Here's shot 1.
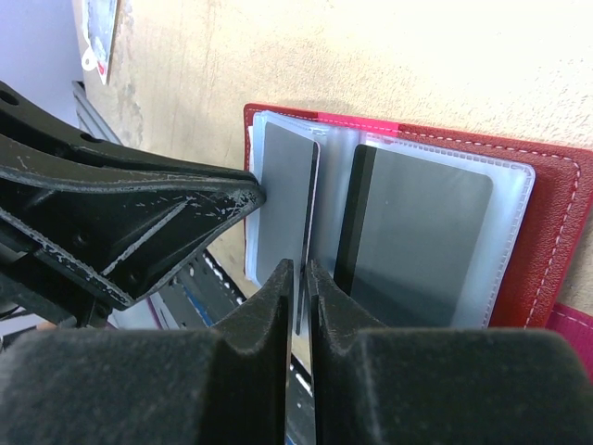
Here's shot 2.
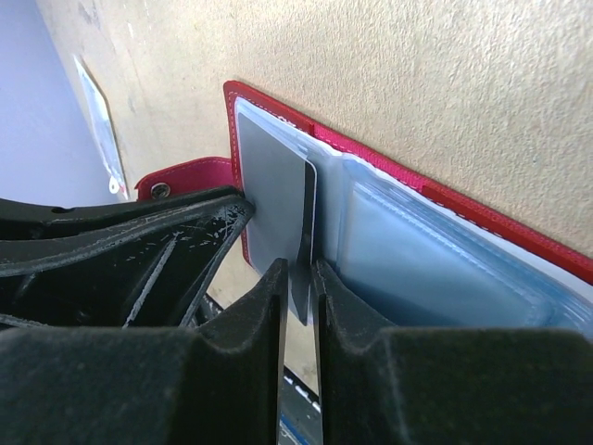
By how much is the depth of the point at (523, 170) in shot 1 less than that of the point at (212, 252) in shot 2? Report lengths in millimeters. 69
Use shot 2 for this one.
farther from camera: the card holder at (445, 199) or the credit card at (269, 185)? credit card
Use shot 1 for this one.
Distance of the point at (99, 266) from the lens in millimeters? 156
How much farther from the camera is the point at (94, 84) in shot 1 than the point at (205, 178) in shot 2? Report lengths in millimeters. 284
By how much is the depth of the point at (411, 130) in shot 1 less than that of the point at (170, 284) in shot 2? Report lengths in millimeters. 37
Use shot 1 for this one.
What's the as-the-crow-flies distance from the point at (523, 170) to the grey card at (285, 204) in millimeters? 99
